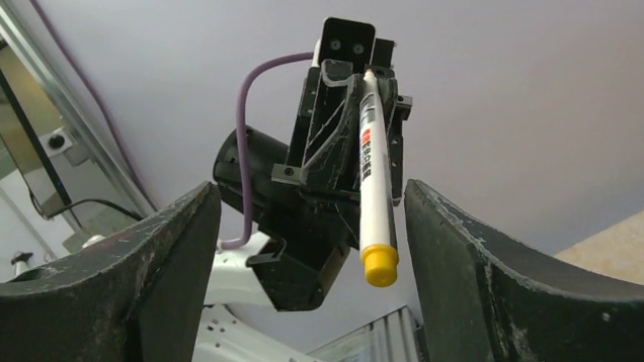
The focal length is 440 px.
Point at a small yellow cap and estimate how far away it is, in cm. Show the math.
Pixel: (380, 257)
Edge pixels: (379, 244), (379, 286)
Size in pixels = 286 - 244 = 42 px
Real size ≈ 1.1 cm
Distance = focal length × real size / size in pixels = 440 × 1.1 / 42 = 11.5 cm
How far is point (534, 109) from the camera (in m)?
0.70
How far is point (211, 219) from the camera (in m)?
0.13
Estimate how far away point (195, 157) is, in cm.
76.0
